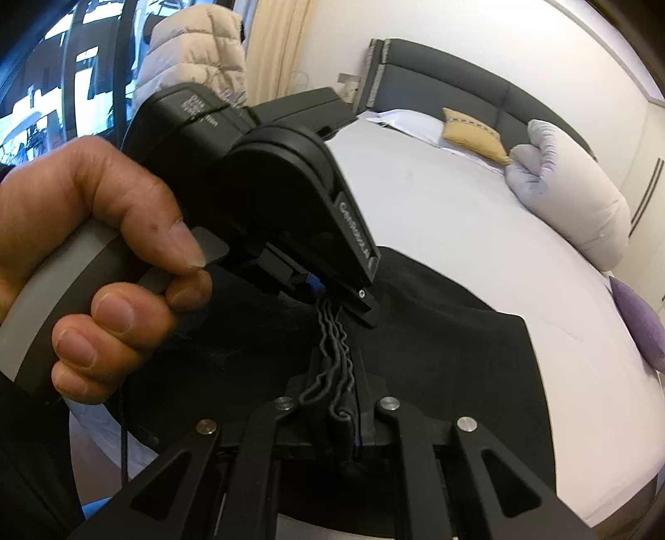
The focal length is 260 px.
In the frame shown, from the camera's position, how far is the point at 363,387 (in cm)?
8.8

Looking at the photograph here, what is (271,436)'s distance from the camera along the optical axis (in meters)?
0.063

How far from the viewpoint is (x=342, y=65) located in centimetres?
153.3

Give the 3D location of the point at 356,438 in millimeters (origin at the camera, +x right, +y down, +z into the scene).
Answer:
(7, 47, 69)

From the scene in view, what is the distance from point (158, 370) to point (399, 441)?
0.147 meters

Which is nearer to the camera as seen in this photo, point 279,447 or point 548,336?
point 279,447

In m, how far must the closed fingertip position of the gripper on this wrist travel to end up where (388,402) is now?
0.054

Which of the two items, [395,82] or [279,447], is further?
[395,82]

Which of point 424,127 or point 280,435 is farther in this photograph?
point 424,127

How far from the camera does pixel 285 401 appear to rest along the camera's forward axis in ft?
0.266

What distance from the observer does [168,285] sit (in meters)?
0.088

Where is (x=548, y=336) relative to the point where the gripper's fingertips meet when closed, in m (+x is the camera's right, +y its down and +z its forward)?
(0.292, 0.036, 0.125)

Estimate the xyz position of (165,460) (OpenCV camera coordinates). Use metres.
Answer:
(-0.046, 0.049, 0.047)

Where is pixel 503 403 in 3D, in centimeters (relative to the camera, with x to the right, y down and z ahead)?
(14.0, 9.9, 16.0)

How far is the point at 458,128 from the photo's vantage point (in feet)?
3.746

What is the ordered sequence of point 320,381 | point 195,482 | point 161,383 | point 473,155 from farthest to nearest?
point 473,155
point 161,383
point 320,381
point 195,482

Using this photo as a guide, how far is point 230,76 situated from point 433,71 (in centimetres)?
140.9

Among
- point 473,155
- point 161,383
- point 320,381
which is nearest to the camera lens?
point 320,381

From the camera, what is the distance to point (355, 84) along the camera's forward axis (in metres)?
1.630

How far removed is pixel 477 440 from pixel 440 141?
1510mm

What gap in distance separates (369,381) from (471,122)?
163.0cm

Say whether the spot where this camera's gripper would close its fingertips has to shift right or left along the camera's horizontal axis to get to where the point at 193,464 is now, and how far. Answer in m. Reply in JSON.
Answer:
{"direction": "left", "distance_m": 0.037}

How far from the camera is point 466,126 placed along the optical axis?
3.719ft

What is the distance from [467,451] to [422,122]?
5.191 feet

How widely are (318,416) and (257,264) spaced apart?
0.264ft

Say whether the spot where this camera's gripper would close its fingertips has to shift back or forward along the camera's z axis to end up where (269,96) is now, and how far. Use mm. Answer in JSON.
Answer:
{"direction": "forward", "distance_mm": 1345}

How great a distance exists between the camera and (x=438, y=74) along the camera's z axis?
1273 millimetres
